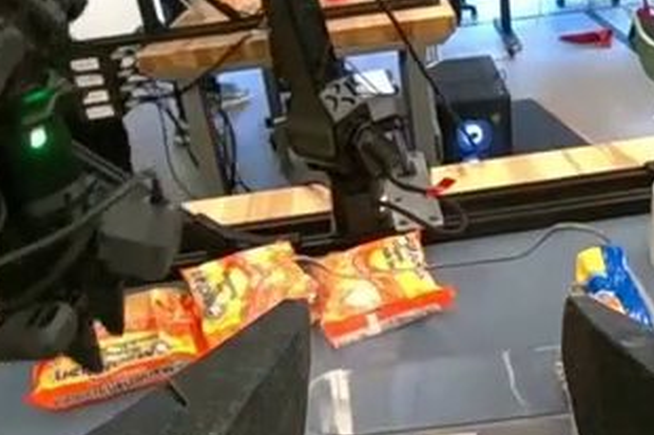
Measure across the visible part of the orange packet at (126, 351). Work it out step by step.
Physical span ≈ 14.3 cm
Opposite edges: (44, 408), (193, 305)
Span in pixels = √((193 − 44)² + (408 − 305)²) = 181 px
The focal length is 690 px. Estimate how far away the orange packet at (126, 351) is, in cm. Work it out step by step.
Depth = focal length × physical span ÷ span in pixels = 690 × 14.3 ÷ 181 = 54.5 cm
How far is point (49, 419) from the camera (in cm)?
55.0
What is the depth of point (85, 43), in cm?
174.1
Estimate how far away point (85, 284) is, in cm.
47.0
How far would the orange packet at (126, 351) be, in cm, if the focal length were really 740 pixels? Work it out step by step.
Depth = focal length × physical span ÷ span in pixels = 740 × 14.3 ÷ 181 = 58.5 cm
